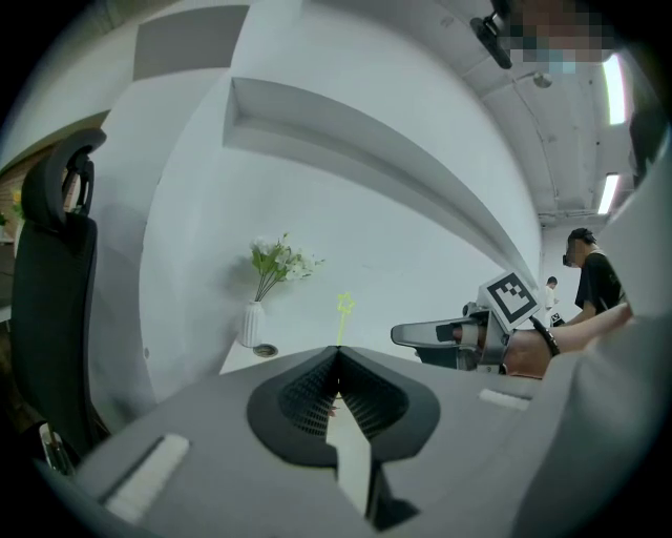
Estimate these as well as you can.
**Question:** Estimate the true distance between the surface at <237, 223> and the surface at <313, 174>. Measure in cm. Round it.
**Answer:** 28

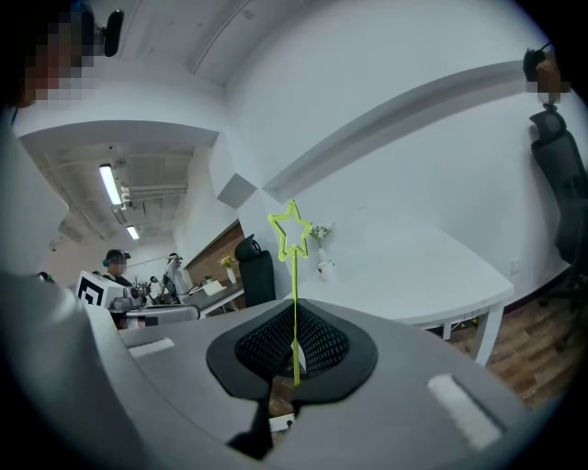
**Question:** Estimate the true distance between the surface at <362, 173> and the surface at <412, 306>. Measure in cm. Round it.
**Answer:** 74

